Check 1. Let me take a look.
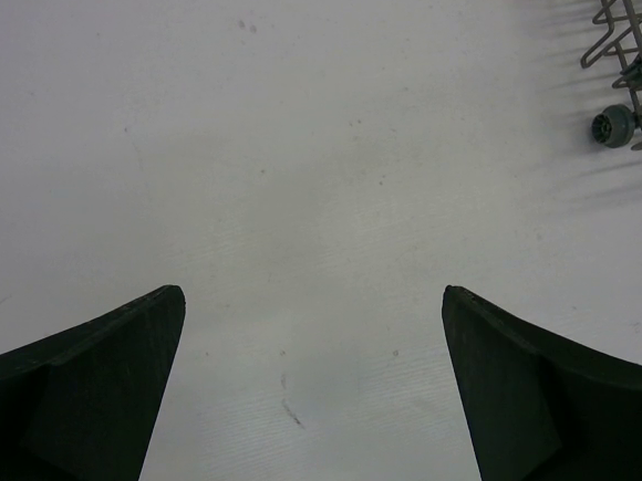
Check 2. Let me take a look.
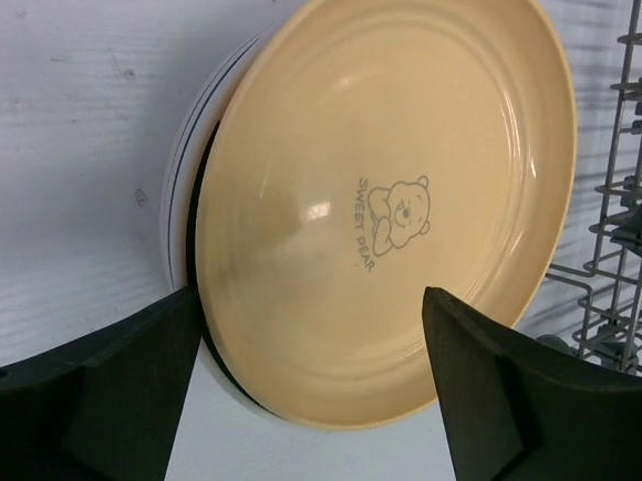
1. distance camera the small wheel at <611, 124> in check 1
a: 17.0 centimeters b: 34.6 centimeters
b
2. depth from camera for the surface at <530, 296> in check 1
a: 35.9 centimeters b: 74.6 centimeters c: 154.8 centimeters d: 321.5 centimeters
a
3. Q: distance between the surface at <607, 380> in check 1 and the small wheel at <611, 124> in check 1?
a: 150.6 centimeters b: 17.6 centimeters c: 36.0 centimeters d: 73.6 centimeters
c
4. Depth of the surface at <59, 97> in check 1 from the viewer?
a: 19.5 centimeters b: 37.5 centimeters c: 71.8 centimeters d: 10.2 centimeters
b
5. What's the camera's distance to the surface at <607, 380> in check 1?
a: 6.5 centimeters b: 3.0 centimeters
a
